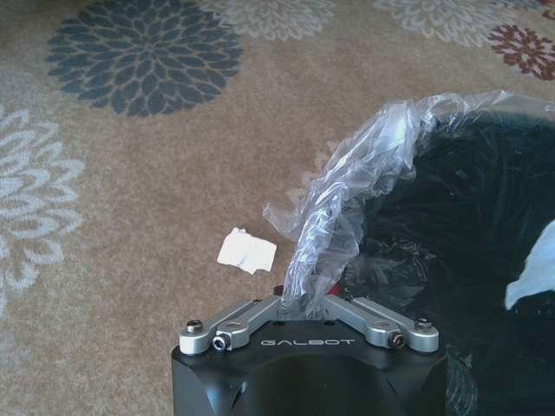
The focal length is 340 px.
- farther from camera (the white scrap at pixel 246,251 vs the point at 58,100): point at 58,100
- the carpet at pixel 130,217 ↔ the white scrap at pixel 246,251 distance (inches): 7.2
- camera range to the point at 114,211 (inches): 20.1
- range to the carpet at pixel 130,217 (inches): 20.1
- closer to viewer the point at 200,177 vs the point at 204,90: point at 200,177
